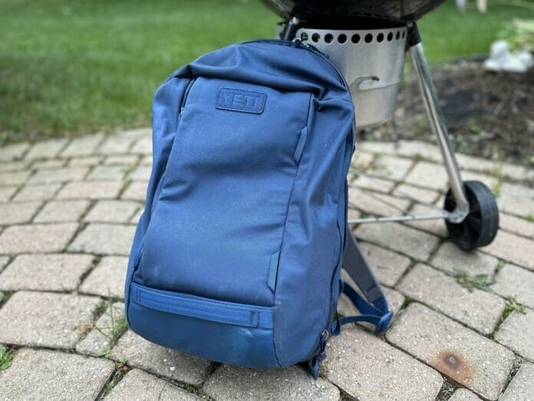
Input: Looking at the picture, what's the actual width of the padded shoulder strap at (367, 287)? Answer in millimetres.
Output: 59 millimetres or so.
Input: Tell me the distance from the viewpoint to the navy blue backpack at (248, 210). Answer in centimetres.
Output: I'd say 118.7 centimetres.
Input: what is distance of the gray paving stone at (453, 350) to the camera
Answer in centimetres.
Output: It's 132.7 centimetres away.
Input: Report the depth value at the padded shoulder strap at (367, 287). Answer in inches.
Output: Depth: 54.3 inches.
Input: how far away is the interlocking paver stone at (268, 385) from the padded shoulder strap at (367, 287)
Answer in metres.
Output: The distance is about 0.247 metres.
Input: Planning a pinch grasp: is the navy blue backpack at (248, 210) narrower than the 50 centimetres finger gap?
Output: Yes.
